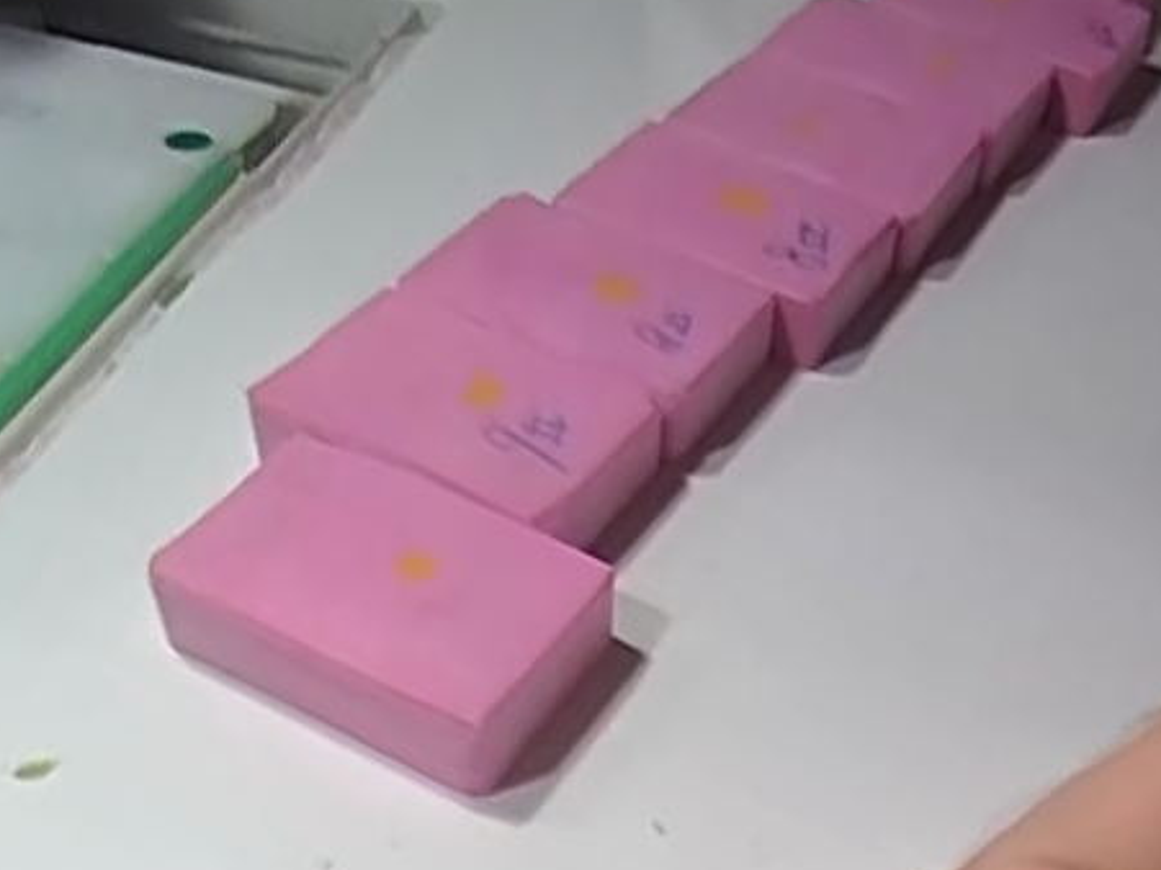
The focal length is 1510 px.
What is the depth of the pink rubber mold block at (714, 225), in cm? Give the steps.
Edge pixels: (624, 140), (860, 310)
Physical size ≈ 6.7 cm
Size in the image = √((860 − 624)² + (310 − 140)²) = 291 px
Distance from the camera = focal length × physical size ÷ size in the image = 1510 × 6.7 ÷ 291 = 34.8 cm
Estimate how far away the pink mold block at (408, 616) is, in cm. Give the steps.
Edge pixels: (204, 514), (566, 700)
Physical size ≈ 7.0 cm
Size in the image = √((566 − 204)² + (700 − 514)²) = 407 px
Distance from the camera = focal length × physical size ÷ size in the image = 1510 × 7.0 ÷ 407 = 26.0 cm
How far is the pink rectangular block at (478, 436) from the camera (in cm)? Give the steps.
Edge pixels: (286, 363), (654, 474)
Physical size ≈ 7.4 cm
Size in the image = √((654 − 286)² + (474 − 363)²) = 384 px
Distance from the camera = focal length × physical size ÷ size in the image = 1510 × 7.4 ÷ 384 = 29.1 cm
